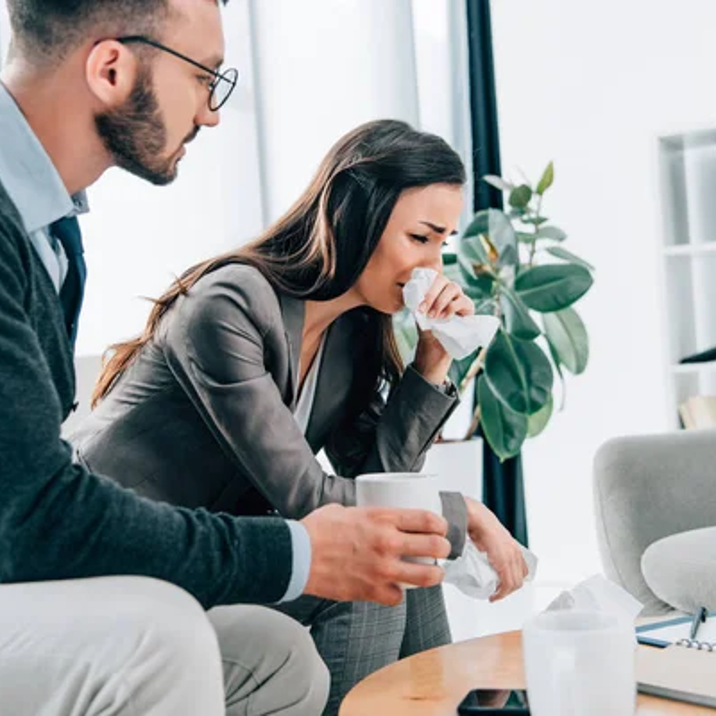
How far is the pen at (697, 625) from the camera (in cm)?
121.9
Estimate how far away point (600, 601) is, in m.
1.125
